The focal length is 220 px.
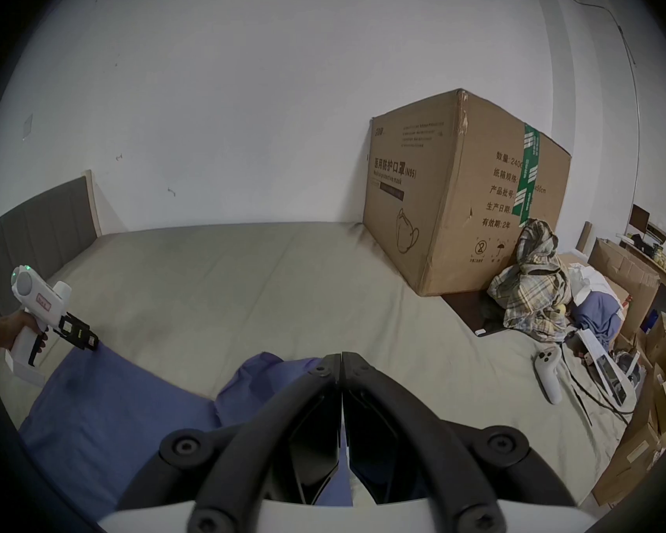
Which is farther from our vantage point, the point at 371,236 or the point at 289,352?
the point at 371,236

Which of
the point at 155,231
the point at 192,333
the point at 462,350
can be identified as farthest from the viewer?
the point at 155,231

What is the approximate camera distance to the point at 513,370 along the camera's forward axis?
0.272m

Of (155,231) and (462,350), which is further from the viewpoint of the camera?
(155,231)

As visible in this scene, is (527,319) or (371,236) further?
(371,236)

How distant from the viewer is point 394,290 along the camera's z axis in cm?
51.7

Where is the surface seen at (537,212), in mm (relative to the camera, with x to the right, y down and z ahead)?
(550, -142, 414)

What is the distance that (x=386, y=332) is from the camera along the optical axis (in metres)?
0.399

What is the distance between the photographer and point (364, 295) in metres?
0.509

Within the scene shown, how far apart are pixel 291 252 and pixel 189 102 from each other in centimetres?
84.2

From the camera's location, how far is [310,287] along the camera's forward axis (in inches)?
21.54

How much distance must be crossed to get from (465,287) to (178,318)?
713mm

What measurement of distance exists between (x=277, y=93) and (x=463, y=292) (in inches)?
38.91

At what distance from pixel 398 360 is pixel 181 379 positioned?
0.376 m

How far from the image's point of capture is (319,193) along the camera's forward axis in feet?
3.112

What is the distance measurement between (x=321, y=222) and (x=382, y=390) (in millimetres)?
970

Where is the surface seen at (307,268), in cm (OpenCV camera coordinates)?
(-7.5, 0.6, 63.6)

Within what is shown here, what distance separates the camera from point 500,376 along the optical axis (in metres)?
0.271

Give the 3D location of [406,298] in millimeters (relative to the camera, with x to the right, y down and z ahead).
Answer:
(168, 75, 486)

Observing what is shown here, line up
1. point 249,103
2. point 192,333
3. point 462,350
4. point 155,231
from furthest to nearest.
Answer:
1. point 155,231
2. point 249,103
3. point 192,333
4. point 462,350

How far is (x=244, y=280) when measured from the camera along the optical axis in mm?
586

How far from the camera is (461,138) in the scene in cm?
34.4

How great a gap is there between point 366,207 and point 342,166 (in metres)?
0.208
